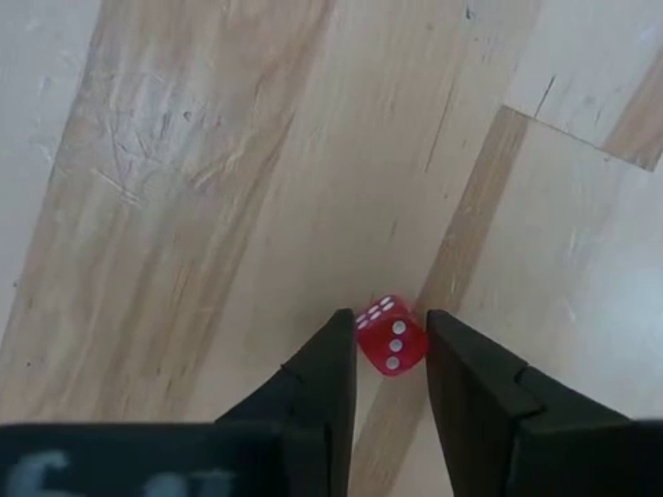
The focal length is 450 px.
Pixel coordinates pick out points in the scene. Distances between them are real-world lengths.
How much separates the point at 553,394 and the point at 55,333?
0.11 m

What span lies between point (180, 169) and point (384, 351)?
0.206 feet

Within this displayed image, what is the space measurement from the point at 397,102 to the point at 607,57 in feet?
0.17

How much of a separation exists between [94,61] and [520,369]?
0.10m

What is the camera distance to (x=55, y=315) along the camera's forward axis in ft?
0.35

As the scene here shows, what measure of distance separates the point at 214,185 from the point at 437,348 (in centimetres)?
6.1

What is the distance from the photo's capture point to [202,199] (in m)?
0.10

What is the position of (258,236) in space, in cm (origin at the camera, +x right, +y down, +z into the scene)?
(-1.7, -0.3, 10.6)

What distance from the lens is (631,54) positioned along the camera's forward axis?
0.336 feet

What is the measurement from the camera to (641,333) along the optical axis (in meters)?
0.12

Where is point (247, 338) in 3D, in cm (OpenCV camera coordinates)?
(-2.0, 2.2, 11.0)

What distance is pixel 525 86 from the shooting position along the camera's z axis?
103 mm

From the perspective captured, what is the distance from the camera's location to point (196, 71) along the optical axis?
0.326ft

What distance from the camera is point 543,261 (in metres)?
0.11

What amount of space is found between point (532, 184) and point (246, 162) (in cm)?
6.8

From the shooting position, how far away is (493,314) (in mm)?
112

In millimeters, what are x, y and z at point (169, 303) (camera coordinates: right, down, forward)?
(-39, 13, 108)

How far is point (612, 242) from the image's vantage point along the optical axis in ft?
0.36
